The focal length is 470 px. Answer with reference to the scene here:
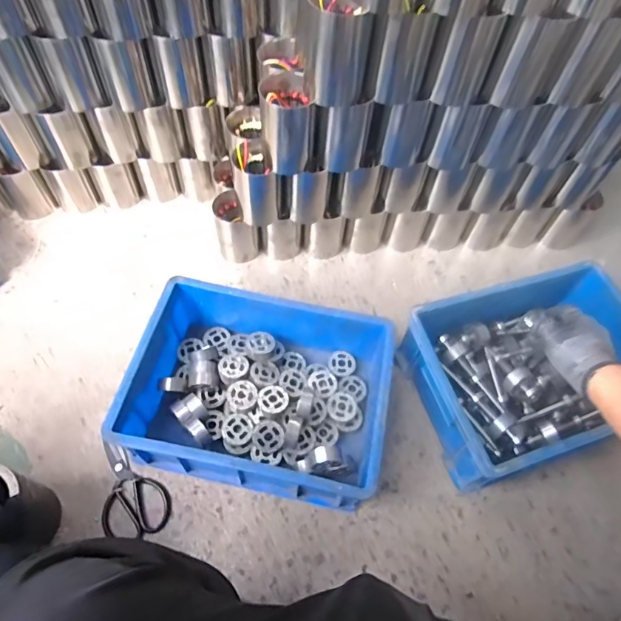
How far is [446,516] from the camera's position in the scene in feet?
2.504

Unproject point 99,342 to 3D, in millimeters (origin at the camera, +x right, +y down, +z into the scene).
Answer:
(-401, 61, 885)

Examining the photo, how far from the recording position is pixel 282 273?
998 millimetres

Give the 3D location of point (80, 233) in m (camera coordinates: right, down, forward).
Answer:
(-0.503, -0.168, 1.020)

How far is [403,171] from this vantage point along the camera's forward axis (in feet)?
2.796

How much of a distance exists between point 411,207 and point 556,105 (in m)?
0.301

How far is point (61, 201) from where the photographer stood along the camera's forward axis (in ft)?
3.329

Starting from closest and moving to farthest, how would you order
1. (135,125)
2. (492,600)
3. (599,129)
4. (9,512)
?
(9,512) < (492,600) < (599,129) < (135,125)

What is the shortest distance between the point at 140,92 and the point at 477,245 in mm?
757

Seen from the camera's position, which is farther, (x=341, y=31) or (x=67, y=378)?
(x=67, y=378)

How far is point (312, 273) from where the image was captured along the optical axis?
39.86 inches

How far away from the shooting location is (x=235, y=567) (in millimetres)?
710

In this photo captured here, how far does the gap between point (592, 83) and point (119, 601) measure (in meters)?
0.855

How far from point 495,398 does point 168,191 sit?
81.6 centimetres

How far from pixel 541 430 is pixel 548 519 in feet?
0.467

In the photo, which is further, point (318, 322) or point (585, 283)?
point (585, 283)

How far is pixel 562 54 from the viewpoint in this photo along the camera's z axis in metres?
0.655

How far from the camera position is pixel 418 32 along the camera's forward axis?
623 millimetres

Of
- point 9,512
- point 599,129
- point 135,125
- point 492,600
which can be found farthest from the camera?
point 135,125

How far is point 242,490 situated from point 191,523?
0.299ft

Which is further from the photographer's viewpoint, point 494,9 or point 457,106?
point 457,106

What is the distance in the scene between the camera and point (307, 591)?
69.9 centimetres

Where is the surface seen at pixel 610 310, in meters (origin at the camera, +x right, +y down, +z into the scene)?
(0.562, -0.001, 0.874)
